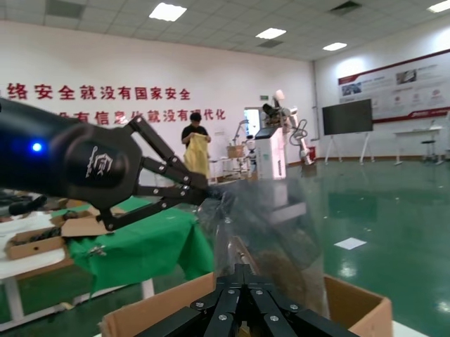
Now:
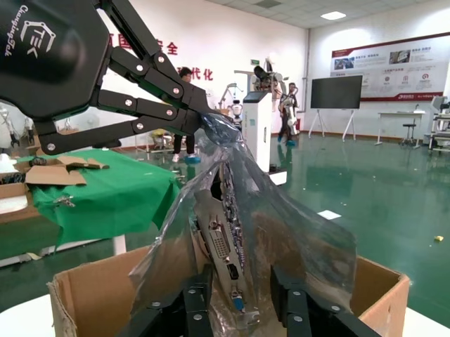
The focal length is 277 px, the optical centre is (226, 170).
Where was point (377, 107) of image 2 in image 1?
[392, 127]
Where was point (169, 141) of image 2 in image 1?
hidden
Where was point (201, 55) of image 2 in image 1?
[212, 97]
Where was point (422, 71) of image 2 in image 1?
[432, 87]
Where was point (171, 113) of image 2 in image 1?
[183, 193]
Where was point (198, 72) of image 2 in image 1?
[211, 113]
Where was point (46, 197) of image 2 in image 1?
[80, 248]
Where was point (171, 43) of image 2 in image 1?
[184, 90]
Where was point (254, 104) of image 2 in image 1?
[266, 140]
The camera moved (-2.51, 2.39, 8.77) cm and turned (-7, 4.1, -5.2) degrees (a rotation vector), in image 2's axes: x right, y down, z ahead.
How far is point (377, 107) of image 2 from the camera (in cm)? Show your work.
Same point in image 1: (392, 127)
Lens distortion: small
Corrected for the turn = (392, 127) rotated by (7, -4.1, 5.2) degrees = (374, 108)
Parallax in x = 374 - 377 = -3 px, too small to triangulate
Estimated depth ≈ 608.0 cm
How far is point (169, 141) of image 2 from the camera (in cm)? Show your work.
Same point in image 1: hidden, so can't triangulate
Estimated depth ≈ 542.8 cm
